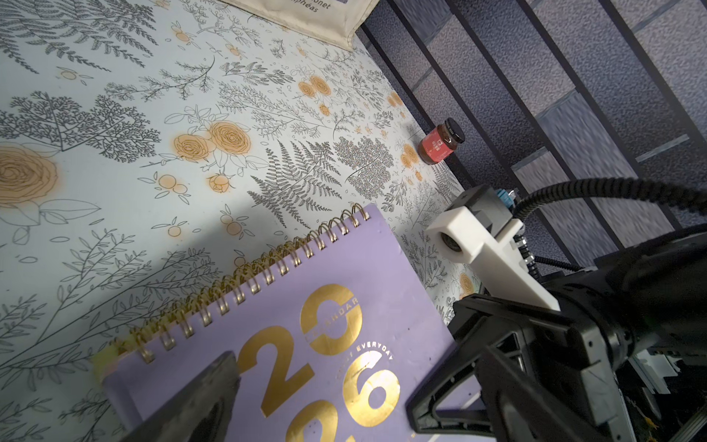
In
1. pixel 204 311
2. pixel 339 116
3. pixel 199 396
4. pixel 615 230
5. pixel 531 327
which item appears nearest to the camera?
pixel 199 396

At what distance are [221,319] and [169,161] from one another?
0.154m

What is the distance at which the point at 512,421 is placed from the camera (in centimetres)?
7.8

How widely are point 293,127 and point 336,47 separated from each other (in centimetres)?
30.1

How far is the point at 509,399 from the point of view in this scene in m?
0.076

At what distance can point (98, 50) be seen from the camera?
216 millimetres

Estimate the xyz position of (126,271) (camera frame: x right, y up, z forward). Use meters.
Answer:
(-0.154, -0.032, 0.165)

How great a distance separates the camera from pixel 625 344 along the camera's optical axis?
0.519ft

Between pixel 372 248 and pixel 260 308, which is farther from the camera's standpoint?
pixel 372 248

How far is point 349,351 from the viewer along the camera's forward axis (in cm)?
15.0

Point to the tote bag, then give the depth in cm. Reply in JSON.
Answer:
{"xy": [306, 16], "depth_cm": 44.2}

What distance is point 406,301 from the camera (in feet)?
0.538

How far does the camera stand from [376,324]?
0.157m

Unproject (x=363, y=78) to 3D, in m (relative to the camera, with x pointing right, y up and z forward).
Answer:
(0.013, 0.290, 0.545)

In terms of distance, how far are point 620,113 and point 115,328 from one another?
2.577 ft

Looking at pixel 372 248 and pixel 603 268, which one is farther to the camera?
pixel 603 268

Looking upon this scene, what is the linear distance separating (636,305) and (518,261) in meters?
0.085

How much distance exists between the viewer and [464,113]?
62.7 centimetres
